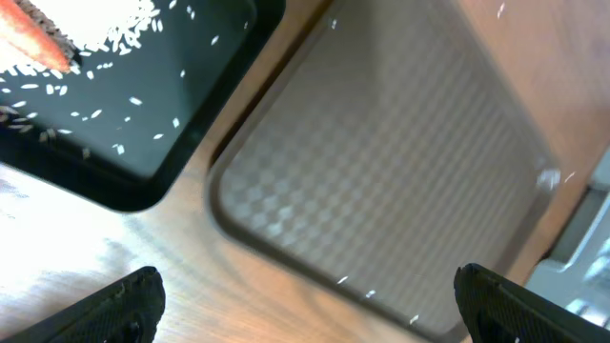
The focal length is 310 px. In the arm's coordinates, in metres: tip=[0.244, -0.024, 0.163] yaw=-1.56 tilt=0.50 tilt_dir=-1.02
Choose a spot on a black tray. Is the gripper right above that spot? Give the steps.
Black tray: at (124, 180)
Going straight down, the gripper lands at: (216, 175)
Gap right in the picture ≈ -0.064 m
Gap up in the picture ≈ 0.001 m
Picture right, in the arm's axes = (cos(yaw), sin(yaw)) = (cos(-1.56), sin(-1.56)) = (0.011, -1.000)
Picture up, in the arm's axes = (-sin(yaw), cos(yaw)) = (1.000, 0.011)
Move = gap right × picture right + gap up × picture up = -0.064 × (0.011, -1.000) + 0.001 × (1.000, 0.011) = (0.000, 0.064) m
Goal = tip + move = (0.244, -0.024) + (0.000, 0.064) = (0.244, 0.040) m
Distance to move = √(0.000² + 0.064²) = 0.064 m
Lined up (within 0.02 m)? 0.064 ≥ 0.02, so no
